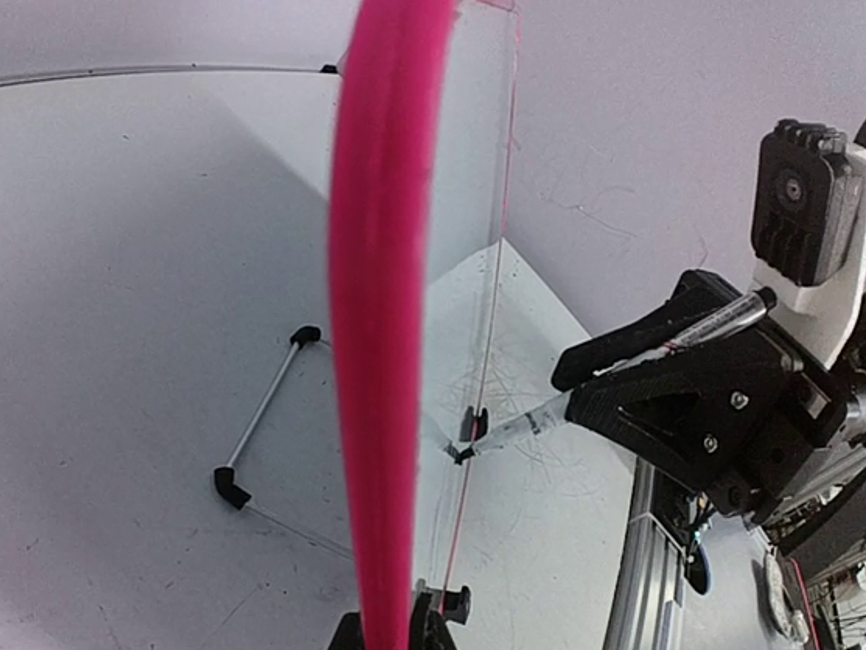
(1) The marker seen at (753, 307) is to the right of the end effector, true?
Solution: yes
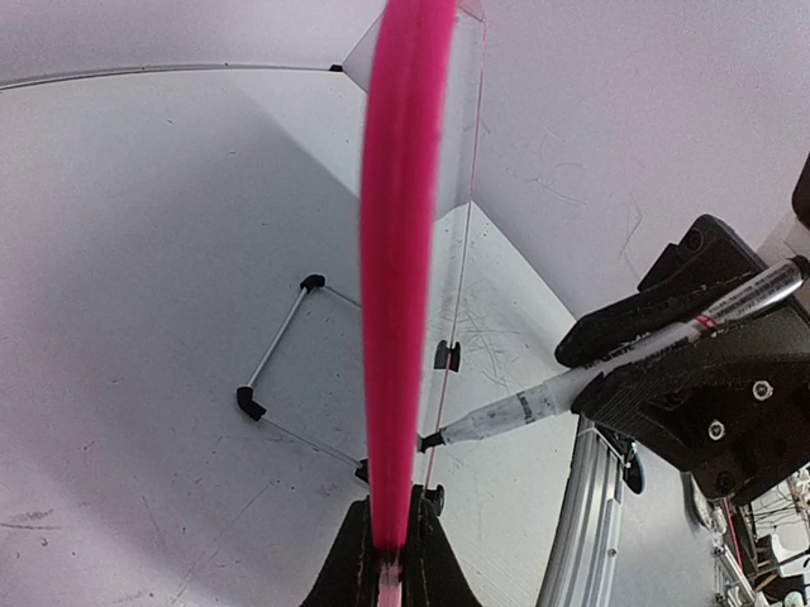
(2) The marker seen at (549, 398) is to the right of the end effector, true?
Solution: yes
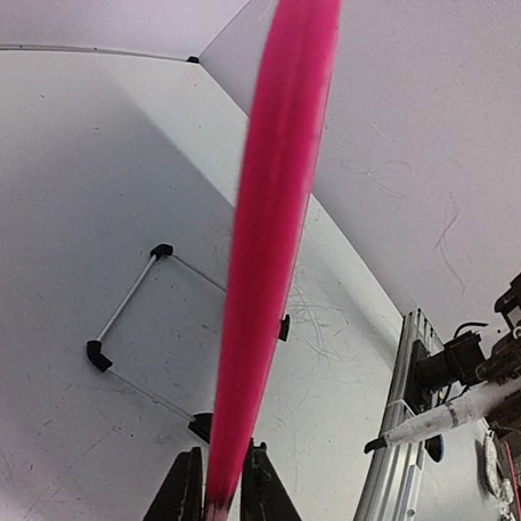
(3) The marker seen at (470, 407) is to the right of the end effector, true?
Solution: yes
